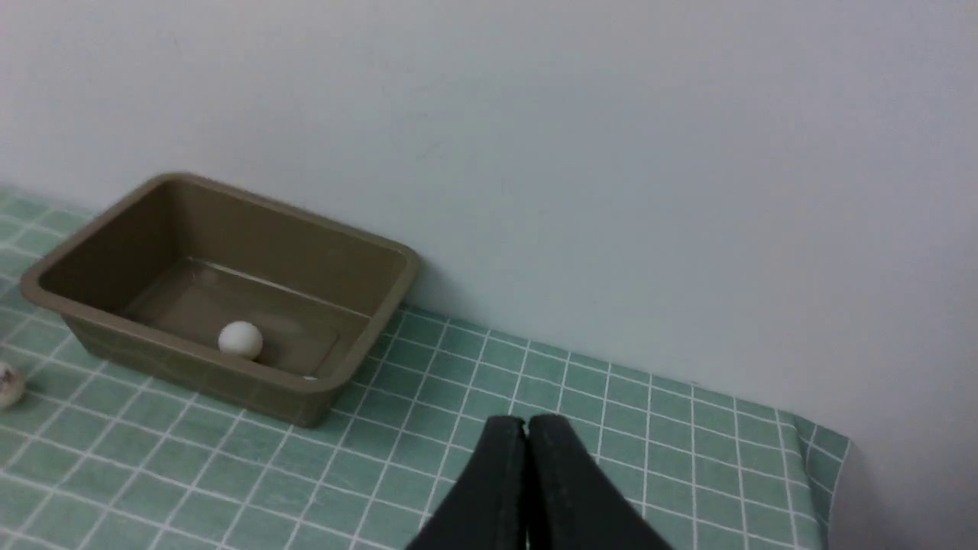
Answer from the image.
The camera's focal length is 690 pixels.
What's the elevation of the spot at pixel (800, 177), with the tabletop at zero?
274 millimeters
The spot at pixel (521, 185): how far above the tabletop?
193 millimeters
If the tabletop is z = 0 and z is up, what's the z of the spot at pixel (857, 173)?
291 millimeters
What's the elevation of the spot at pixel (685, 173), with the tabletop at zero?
250 millimeters
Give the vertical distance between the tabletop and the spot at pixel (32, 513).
0 millimeters
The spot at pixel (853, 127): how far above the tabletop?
329 millimeters
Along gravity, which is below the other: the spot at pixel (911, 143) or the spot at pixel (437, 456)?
The spot at pixel (437, 456)
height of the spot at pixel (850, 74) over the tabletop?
370 millimeters
